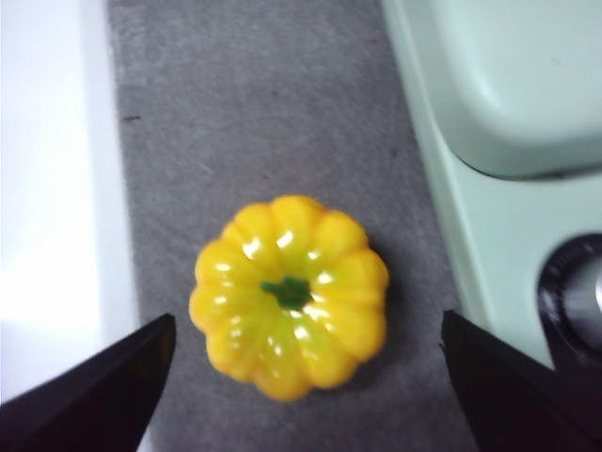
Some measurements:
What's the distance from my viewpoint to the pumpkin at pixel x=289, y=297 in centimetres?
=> ~15.6 cm
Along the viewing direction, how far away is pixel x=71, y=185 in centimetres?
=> ~22.5 cm
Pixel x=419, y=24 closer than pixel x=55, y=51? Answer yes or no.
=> Yes
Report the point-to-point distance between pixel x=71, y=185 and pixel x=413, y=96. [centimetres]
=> ~17.9 cm
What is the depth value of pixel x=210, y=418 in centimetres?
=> ~19.6 cm
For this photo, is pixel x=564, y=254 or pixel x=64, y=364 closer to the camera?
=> Pixel x=564, y=254
